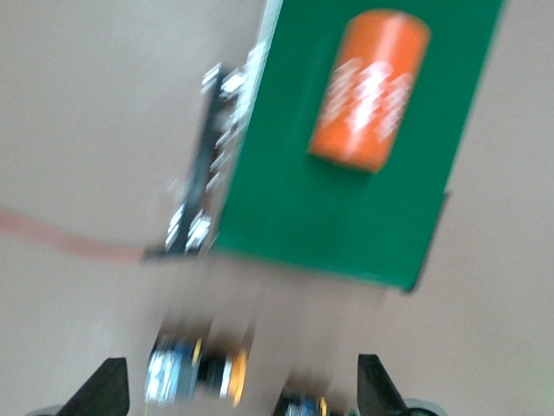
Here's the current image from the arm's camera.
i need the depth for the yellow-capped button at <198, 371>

Approximately 310 millimetres

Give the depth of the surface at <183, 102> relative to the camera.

Approximately 300 millimetres

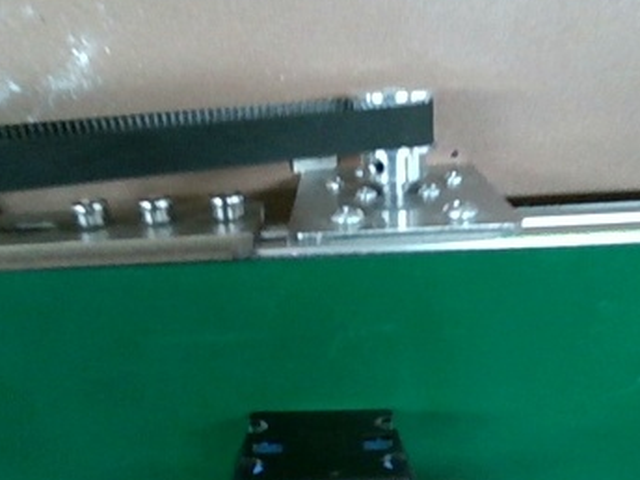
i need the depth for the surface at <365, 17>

Approximately 201 millimetres

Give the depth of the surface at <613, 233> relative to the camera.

Approximately 146 millimetres

